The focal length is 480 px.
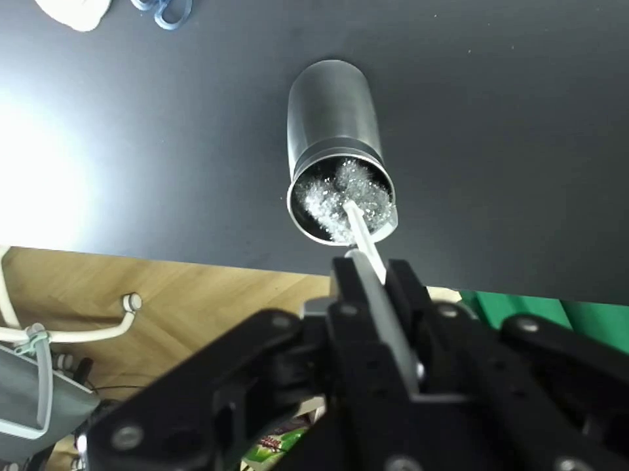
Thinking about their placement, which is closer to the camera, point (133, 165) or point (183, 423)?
point (183, 423)

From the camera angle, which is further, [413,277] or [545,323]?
[413,277]

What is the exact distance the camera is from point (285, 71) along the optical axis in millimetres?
548

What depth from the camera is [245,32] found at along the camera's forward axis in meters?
0.523

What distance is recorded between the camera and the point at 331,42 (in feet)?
1.740

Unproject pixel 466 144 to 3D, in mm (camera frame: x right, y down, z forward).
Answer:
(186, -112, 603)

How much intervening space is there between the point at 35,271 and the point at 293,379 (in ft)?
5.963

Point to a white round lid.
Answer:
(76, 10)

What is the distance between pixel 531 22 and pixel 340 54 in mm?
202

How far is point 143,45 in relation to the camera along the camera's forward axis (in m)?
0.527

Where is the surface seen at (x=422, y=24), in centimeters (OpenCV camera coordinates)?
(11.5, -22.6, 52.3)

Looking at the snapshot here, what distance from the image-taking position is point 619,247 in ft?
2.294

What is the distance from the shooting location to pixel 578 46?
0.540m

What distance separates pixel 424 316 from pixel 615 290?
0.747 m

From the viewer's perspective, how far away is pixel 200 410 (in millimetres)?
88

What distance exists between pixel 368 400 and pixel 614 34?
1.957ft

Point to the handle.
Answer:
(367, 242)

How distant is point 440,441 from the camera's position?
0.085 metres

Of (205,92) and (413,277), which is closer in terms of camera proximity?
(413,277)
